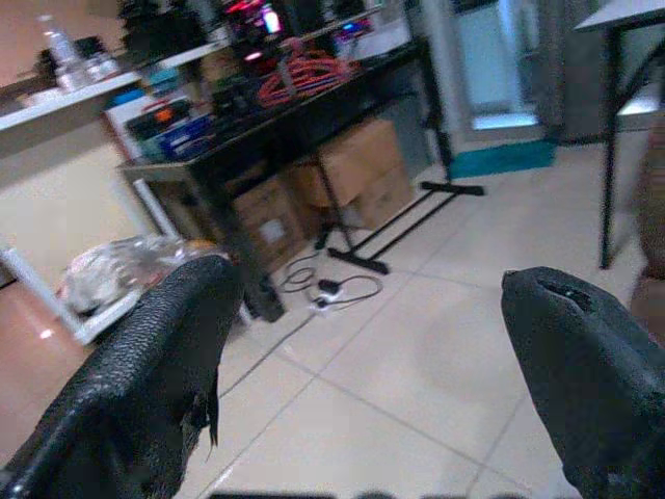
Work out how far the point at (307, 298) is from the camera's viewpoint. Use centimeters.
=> 166.9 cm
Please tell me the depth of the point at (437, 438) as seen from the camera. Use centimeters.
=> 101.8 cm
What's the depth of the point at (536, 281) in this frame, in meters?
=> 0.088 m
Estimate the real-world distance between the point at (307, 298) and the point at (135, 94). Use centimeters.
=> 104.7 cm
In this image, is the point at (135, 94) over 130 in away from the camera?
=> no
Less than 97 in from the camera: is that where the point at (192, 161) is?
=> yes
